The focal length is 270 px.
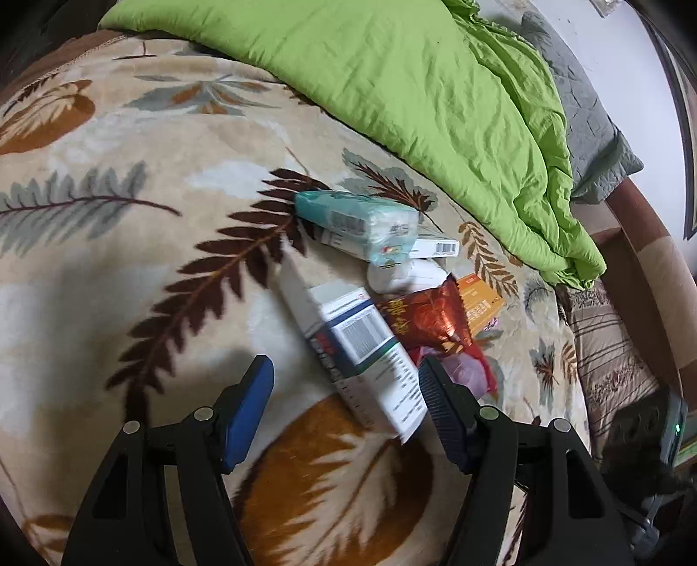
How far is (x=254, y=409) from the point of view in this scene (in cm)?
8.9

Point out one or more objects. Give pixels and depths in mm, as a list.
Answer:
- orange box [482,301]: 222 mm
- teal tissue pack [357,222]: 150 mm
- red foil wrapper [425,318]: 163 mm
- rumpled green quilt [392,79]: 300 mm
- leaf-patterned blanket [131,270]: 104 mm
- flat white box [436,246]: 204 mm

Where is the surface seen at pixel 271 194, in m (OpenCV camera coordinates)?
(-0.056, -0.070, 0.183)

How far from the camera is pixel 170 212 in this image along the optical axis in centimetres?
12.7

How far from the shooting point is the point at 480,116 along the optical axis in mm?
387

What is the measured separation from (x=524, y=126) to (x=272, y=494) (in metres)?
0.74

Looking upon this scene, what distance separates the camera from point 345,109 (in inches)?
12.03

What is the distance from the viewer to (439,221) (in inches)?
12.73

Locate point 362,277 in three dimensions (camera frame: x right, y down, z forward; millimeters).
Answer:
(11, -9, 201)

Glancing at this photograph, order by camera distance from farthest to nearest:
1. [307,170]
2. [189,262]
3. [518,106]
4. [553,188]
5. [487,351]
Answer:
[553,188], [518,106], [487,351], [307,170], [189,262]

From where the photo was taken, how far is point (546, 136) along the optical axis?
44.8 cm

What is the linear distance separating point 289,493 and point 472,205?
1.473 feet

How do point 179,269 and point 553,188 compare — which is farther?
point 553,188

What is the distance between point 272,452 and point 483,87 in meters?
0.64

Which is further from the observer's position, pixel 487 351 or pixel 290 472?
pixel 487 351

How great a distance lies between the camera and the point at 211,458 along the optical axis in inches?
2.24

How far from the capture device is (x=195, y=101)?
18.0 cm

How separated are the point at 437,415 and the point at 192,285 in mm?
131
